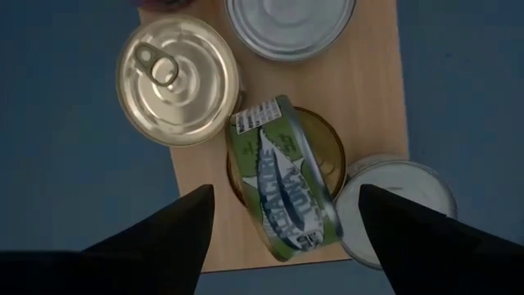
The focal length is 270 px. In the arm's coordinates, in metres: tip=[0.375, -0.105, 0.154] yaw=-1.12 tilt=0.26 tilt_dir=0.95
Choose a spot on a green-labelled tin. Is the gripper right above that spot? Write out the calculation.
Green-labelled tin: pixel (285, 191)
Where the gripper would land: (289, 193)
Error right in the picture ≈ -0.002 m
Error up in the picture ≈ 0.001 m
Picture right, in the arm's axes = (cos(yaw), sin(yaw)) = (cos(-1.12), sin(-1.12)) = (0.436, -0.900)
Picture up, in the arm's axes = (-sin(yaw), cos(yaw)) = (0.900, 0.436)
Move = error right × picture right + error up × picture up = -0.002 × (0.436, -0.900) + 0.001 × (0.900, 0.436) = (0.000, 0.002) m
New position = tip + move = (0.375, -0.105) + (0.000, 0.002) = (0.375, -0.103) m
Distance to move = √(0.000² + 0.002²) = 0.002 m
Lined up (within 0.02 m)? 0.002 < 0.02, so yes
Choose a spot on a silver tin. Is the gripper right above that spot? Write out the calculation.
Silver tin: pixel (290, 24)
Where the gripper would land: (289, 193)
Error right in the picture ≈ -0.003 m
Error up in the picture ≈ 0.084 m
Picture right, in the arm's axes = (cos(yaw), sin(yaw)) = (cos(-1.12), sin(-1.12)) = (0.436, -0.900)
Picture up, in the arm's axes = (-sin(yaw), cos(yaw)) = (0.900, 0.436)
Move = error right × picture right + error up × picture up = -0.003 × (0.436, -0.900) + 0.084 × (0.900, 0.436) = (0.074, 0.039) m
New position = tip + move = (0.375, -0.105) + (0.074, 0.039) = (0.449, -0.066) m
Distance to move = √(0.074² + 0.039²) = 0.084 m
Lined up (within 0.02 m)? 0.084 ≥ 0.02, so no
